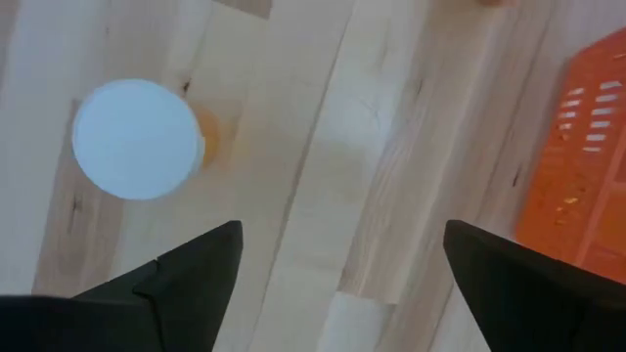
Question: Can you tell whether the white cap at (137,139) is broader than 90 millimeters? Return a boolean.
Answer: false

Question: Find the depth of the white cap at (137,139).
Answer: Somewhere near 0.117 meters.

